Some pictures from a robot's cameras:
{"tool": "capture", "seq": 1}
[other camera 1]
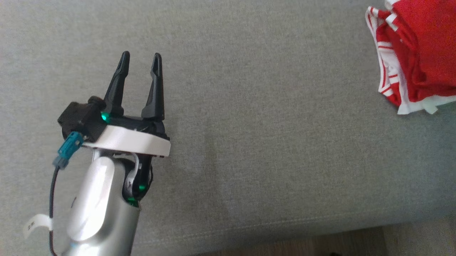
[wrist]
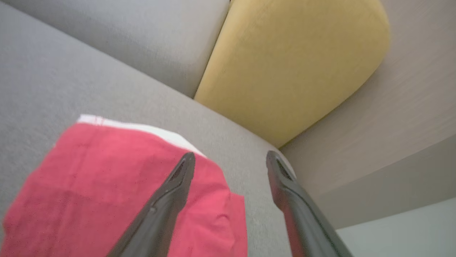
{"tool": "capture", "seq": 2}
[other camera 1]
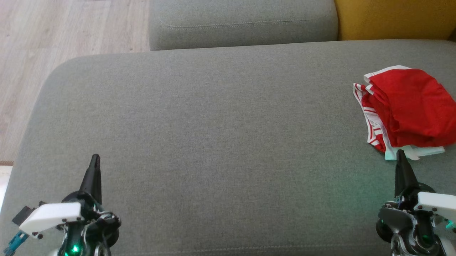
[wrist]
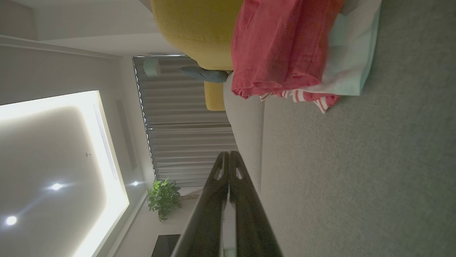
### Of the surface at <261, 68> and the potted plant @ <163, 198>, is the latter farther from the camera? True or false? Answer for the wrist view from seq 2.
true

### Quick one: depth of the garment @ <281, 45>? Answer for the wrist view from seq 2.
151 mm

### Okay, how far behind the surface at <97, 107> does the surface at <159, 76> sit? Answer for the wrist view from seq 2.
978 mm

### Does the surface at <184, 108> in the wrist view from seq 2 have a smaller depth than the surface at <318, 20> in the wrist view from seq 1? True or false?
false

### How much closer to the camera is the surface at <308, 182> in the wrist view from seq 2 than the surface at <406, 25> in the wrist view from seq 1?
194 mm

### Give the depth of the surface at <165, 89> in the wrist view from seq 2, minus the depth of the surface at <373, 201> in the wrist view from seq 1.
3373 mm

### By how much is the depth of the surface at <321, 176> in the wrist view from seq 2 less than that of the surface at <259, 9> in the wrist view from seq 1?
153 mm

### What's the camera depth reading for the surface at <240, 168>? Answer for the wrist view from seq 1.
315 mm

